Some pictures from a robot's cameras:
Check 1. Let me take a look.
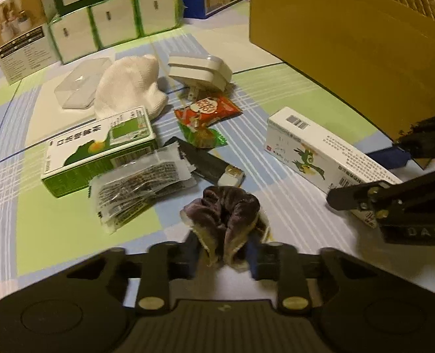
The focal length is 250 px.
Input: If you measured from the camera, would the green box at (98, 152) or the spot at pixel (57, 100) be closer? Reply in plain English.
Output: Of the green box at (98, 152) and the spot at pixel (57, 100), the camera is closer to the green box at (98, 152).
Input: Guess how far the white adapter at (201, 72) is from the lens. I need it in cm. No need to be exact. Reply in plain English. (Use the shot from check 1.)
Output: The distance between the lens and the white adapter at (201, 72) is 24 cm.
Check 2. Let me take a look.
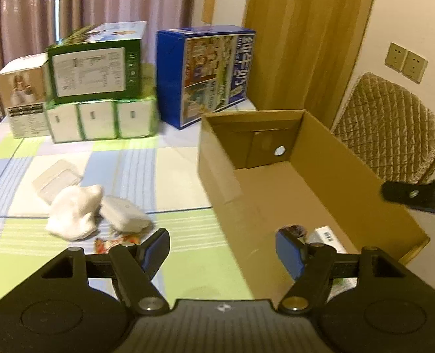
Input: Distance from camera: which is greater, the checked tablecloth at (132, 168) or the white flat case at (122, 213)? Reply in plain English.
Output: Comparing how far the checked tablecloth at (132, 168) and the white flat case at (122, 213) are from the camera, the farther is the checked tablecloth.
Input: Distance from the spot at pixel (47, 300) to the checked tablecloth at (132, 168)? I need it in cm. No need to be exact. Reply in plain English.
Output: A string stretched from the checked tablecloth at (132, 168) to the spot at pixel (47, 300) would measure 43 cm.
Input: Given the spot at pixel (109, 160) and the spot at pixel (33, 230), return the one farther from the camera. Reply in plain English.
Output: From the camera's viewpoint, the farther of the spot at pixel (109, 160) and the spot at pixel (33, 230) is the spot at pixel (109, 160).
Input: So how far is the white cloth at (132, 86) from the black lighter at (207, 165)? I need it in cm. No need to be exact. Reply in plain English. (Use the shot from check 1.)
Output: The distance from the white cloth at (132, 86) to the black lighter at (207, 165) is 13 cm.
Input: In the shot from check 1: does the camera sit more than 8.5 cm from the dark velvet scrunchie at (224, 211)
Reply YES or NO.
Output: YES
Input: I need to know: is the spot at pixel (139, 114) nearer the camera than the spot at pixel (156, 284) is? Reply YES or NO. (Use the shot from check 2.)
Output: NO
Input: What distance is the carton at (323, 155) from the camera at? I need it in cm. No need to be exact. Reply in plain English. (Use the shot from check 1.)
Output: In camera coordinates, the carton at (323, 155) has a depth of 18 cm.
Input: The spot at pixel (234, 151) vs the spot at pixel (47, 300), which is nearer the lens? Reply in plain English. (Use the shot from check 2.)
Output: Measured from the camera, the closer of the spot at pixel (234, 151) and the spot at pixel (47, 300) is the spot at pixel (47, 300).
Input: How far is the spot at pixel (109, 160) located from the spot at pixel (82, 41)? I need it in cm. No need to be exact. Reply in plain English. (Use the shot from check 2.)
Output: distance from the spot at pixel (109, 160) to the spot at pixel (82, 41) is roughly 25 cm
